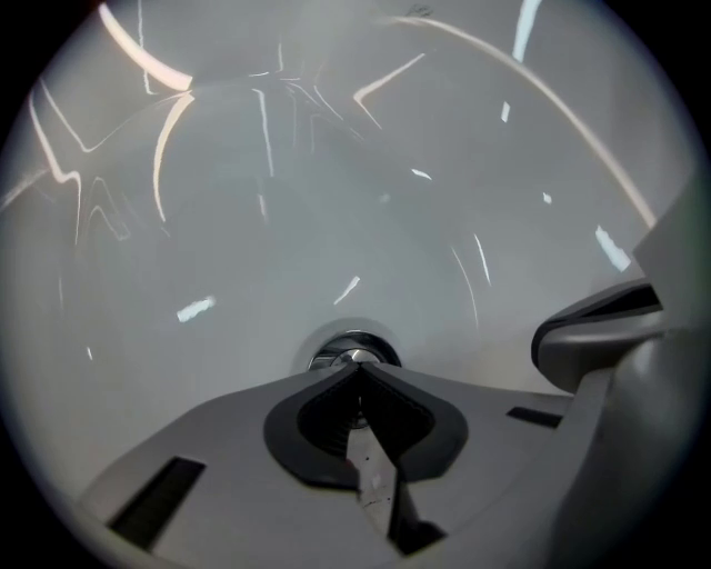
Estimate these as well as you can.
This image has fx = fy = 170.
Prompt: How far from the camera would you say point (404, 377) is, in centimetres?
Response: ~8.1 cm

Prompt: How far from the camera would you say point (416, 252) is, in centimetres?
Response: ~14.3 cm

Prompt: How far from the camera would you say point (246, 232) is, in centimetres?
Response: ~11.1 cm

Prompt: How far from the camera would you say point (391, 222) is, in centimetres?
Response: ~14.6 cm

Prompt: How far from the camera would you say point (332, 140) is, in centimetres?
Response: ~16.6 cm

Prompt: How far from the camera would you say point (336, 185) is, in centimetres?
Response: ~14.3 cm

